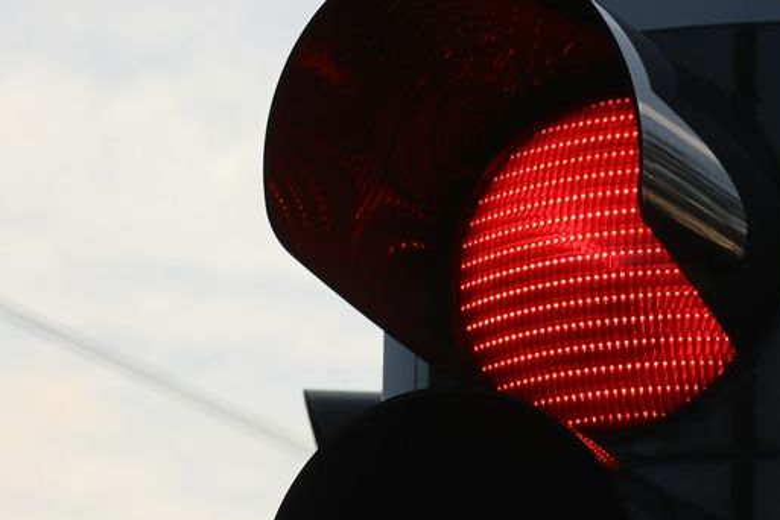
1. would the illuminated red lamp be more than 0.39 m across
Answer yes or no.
no
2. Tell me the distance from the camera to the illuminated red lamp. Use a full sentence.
Along the camera's viewing axis, the illuminated red lamp is 1.97 m out.
